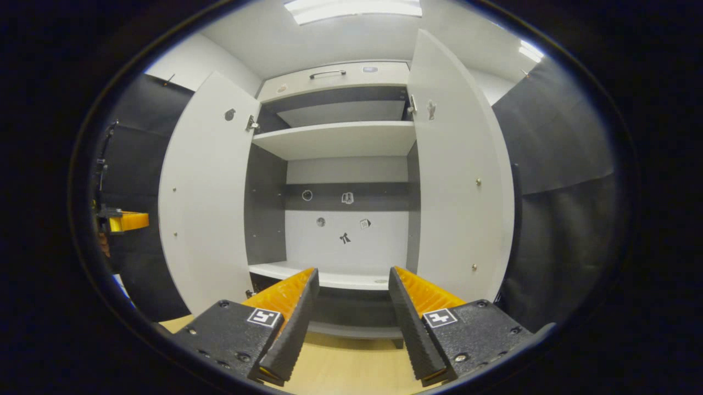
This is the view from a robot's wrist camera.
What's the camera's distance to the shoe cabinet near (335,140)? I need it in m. roughly 0.486m
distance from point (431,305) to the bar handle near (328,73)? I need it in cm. roughly 65.7cm
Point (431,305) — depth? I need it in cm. roughly 7.9cm
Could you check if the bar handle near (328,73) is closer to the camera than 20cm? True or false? false
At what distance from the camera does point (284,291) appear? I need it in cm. roughly 10.1cm
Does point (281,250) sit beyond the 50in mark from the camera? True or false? false
